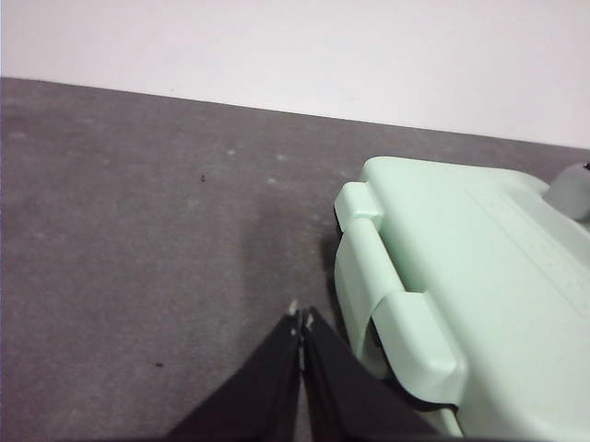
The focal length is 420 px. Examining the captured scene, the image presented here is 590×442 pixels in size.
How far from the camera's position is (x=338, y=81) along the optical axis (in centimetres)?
69.0

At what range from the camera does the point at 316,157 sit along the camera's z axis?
0.557 meters

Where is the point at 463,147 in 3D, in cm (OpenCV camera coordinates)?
(26.6, -12.2, 69.3)

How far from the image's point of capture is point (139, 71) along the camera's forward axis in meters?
0.642

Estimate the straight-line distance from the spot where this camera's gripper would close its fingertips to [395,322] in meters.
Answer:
0.092

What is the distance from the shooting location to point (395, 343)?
7.76 inches

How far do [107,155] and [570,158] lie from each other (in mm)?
742

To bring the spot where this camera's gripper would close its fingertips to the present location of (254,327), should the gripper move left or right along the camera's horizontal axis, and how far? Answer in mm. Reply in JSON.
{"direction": "left", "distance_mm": 33}

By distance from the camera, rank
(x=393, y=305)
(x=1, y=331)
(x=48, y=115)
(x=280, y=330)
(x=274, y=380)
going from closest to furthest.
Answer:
(x=274, y=380) < (x=280, y=330) < (x=393, y=305) < (x=1, y=331) < (x=48, y=115)

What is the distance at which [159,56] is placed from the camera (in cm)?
63.4

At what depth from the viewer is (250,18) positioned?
0.623m

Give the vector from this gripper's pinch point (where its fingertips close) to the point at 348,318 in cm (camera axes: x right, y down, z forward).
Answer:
(2.9, 3.3, 14.8)

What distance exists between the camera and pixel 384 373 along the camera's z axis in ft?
0.814

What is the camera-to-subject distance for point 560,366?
0.573 feet

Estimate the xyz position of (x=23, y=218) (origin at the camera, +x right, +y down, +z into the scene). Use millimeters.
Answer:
(-224, -2, 339)

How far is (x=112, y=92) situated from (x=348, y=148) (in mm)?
366

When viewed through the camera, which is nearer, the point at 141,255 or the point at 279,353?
the point at 279,353

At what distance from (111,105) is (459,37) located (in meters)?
0.542

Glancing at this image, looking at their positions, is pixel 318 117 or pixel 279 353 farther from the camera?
pixel 318 117

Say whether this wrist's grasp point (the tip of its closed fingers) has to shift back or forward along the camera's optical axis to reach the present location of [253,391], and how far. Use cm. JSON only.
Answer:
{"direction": "back", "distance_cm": 4.5}

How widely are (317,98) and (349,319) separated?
0.509 meters

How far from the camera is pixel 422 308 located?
0.676 feet

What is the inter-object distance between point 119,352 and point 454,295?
0.192m

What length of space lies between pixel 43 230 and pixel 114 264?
0.235 ft

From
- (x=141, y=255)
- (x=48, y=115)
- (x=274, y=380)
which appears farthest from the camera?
(x=48, y=115)

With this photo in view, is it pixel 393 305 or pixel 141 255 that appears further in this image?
pixel 141 255

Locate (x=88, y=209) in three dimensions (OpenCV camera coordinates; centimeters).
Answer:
(-18.5, -1.0, 36.6)
